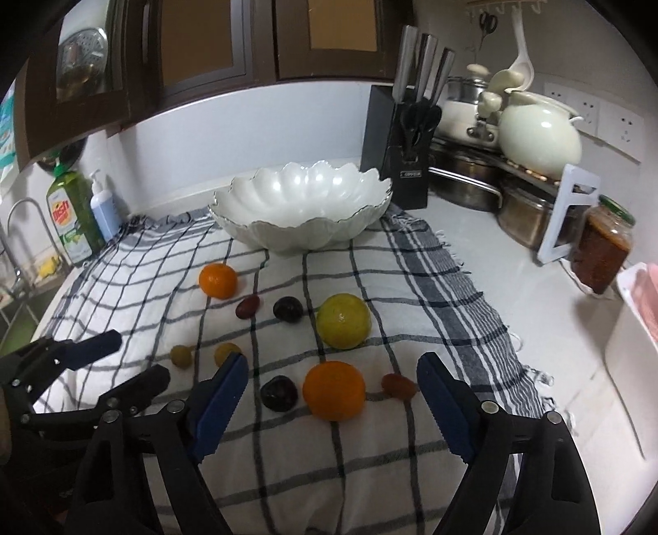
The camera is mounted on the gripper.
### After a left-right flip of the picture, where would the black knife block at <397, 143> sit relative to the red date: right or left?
Left

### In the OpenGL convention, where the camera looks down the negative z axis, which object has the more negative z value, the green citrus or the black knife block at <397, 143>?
The black knife block

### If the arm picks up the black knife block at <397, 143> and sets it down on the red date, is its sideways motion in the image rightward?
No

